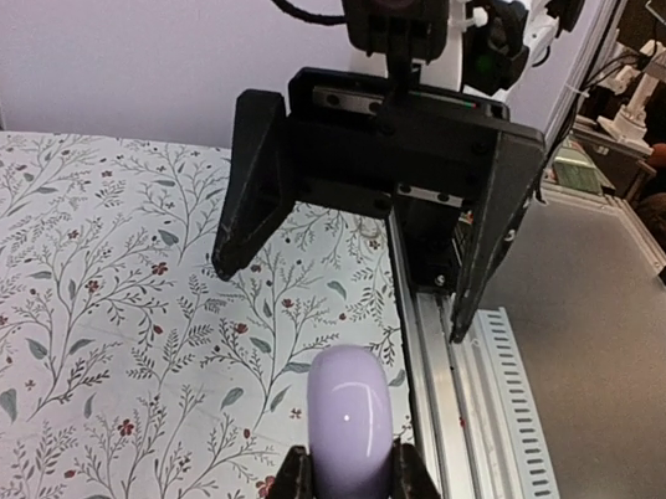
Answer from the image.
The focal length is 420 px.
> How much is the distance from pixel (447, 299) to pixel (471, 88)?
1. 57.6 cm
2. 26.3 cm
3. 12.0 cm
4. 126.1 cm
2
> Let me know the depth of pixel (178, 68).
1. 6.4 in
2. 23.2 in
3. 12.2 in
2
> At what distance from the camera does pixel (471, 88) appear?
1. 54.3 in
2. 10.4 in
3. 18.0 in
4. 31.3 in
2
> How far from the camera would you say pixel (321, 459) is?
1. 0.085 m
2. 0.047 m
1
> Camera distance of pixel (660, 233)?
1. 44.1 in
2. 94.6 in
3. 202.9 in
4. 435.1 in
1
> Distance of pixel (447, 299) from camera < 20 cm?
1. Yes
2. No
2
